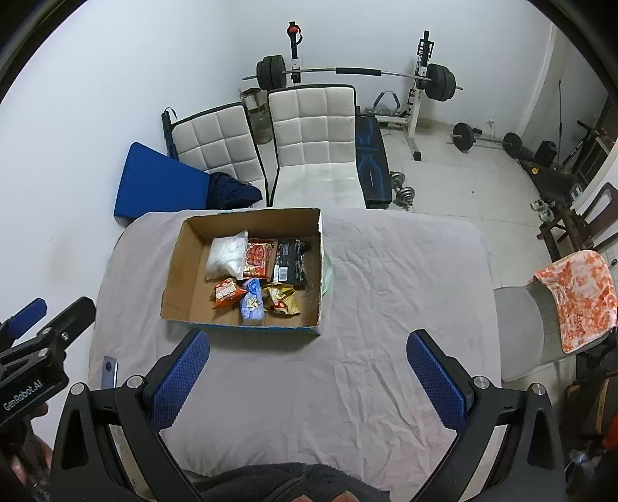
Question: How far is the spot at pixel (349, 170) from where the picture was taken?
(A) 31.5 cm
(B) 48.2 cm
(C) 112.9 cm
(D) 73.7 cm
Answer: C

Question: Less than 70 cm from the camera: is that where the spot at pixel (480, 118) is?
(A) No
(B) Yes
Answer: A

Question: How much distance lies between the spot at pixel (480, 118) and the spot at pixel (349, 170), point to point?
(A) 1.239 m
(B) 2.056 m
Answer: B

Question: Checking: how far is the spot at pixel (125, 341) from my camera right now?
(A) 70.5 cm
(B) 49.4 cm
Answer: B

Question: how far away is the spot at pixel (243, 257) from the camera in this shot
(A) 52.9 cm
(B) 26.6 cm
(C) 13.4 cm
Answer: A

